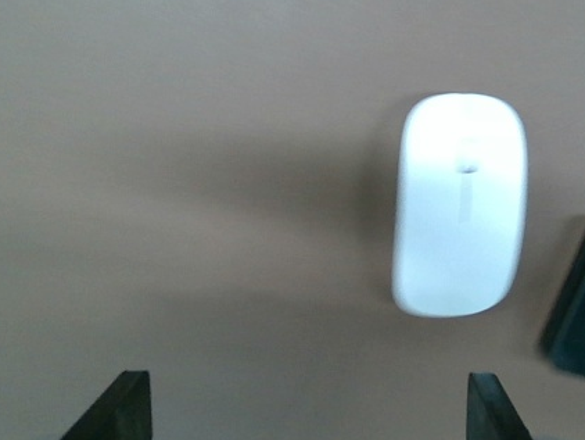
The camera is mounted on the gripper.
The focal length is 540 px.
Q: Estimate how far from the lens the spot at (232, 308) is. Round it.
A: about 0.28 meters
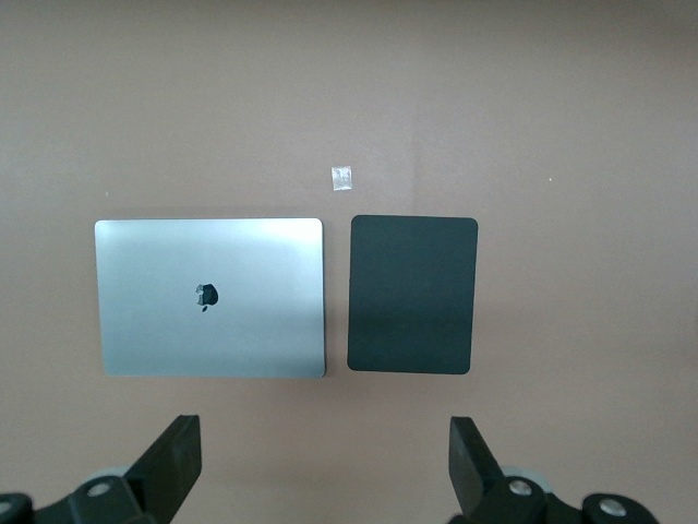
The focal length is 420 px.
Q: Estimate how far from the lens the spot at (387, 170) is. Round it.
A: about 0.54 meters
